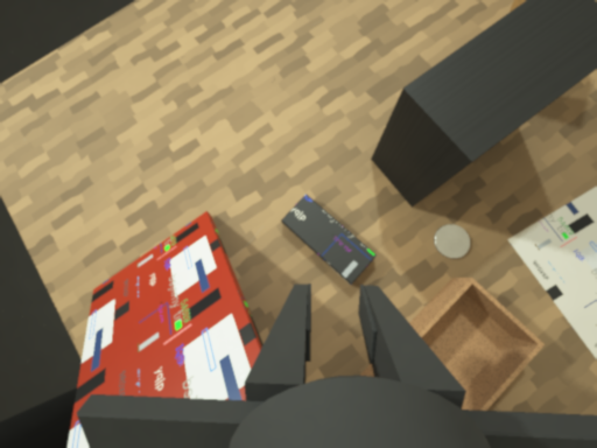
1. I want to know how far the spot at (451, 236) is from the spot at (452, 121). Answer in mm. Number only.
102
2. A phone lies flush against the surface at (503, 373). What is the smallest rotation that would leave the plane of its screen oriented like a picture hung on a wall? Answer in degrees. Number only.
1
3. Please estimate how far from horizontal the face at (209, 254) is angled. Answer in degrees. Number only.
38
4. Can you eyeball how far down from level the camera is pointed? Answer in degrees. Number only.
78
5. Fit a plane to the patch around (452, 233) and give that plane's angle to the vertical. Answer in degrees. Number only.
90
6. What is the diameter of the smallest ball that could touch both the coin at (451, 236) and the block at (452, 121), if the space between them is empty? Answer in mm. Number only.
24
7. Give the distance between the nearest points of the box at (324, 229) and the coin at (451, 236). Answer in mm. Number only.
46
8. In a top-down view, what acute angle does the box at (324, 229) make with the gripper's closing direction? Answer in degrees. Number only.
42
